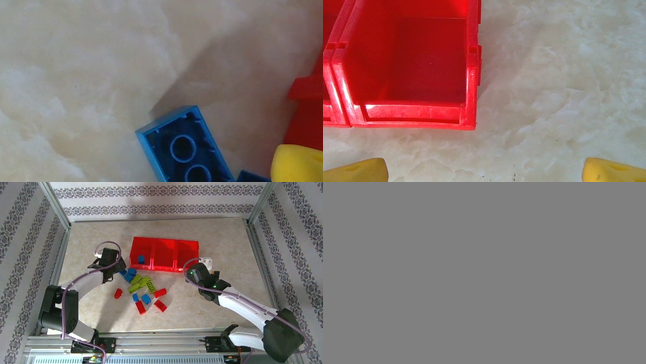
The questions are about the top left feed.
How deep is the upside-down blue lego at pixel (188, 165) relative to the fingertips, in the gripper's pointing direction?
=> The upside-down blue lego at pixel (188, 165) is 38 millimeters ahead.
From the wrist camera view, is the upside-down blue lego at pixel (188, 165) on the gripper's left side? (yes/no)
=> no
